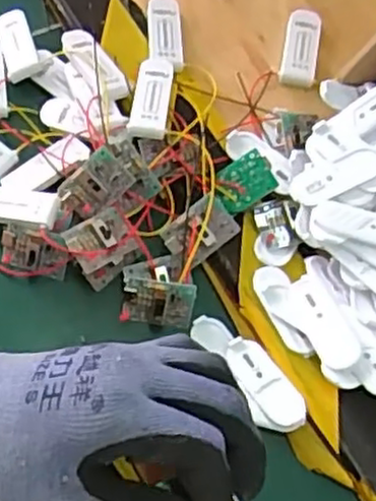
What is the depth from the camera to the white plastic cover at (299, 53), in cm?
44.0
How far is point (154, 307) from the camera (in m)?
0.37
